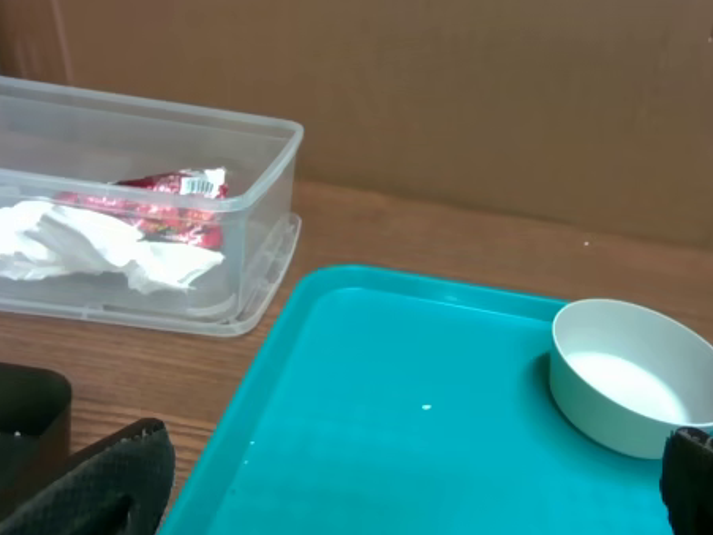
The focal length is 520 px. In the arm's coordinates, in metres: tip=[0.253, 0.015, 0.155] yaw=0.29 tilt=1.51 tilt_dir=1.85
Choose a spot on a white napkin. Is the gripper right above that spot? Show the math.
White napkin: pixel (37, 239)
Going straight down, the gripper lands: below the image
Error right in the image ≈ -0.236 m
Error up in the image ≈ 0.232 m
Image right, in the arm's axes = (cos(yaw), sin(yaw)) = (cos(0.29), sin(0.29)) = (0.958, 0.286)
Image up, in the arm's axes = (-sin(yaw), cos(yaw)) = (-0.286, 0.958)
Move = error right × image right + error up × image up = -0.236 × (0.958, 0.286) + 0.232 × (-0.286, 0.958) = (-0.292, 0.155) m
Goal = tip + move = (0.253, 0.015) + (-0.292, 0.155) = (-0.039, 0.170) m
Distance to move = √((-0.292)² + 0.155²) = 0.331 m
Lined up (within 0.02 m)? 0.331 ≥ 0.02, so no
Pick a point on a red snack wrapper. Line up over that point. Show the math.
Red snack wrapper: pixel (168, 223)
Going straight down, the gripper lands: below the image
Error right in the image ≈ -0.146 m
Error up in the image ≈ 0.224 m
Image right, in the arm's axes = (cos(yaw), sin(yaw)) = (cos(0.29), sin(0.29)) = (0.958, 0.286)
Image up, in the arm's axes = (-sin(yaw), cos(yaw)) = (-0.286, 0.958)
Move = error right × image right + error up × image up = -0.146 × (0.958, 0.286) + 0.224 × (-0.286, 0.958) = (-0.204, 0.173) m
Goal = tip + move = (0.253, 0.015) + (-0.204, 0.173) = (0.049, 0.188) m
Distance to move = √((-0.204)² + 0.173²) = 0.267 m
Lined up to begin with (within 0.02 m)? 0.267 ≥ 0.02, so no
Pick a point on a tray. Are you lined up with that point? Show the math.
Tray: pixel (396, 443)
Going straight down, the gripper lands: below the image
Error right in the image ≈ 0.013 m
Error up in the image ≈ 0.141 m
Image right, in the arm's axes = (cos(yaw), sin(yaw)) = (cos(0.29), sin(0.29)) = (0.958, 0.286)
Image up, in the arm's axes = (-sin(yaw), cos(yaw)) = (-0.286, 0.958)
Move = error right × image right + error up × image up = 0.013 × (0.958, 0.286) + 0.141 × (-0.286, 0.958) = (-0.028, 0.139) m
Goal = tip + move = (0.253, 0.015) + (-0.028, 0.139) = (0.225, 0.154) m
Distance to move = √((-0.028)² + 0.139²) = 0.142 m
Lined up (within 0.02 m)? 0.142 ≥ 0.02, so no
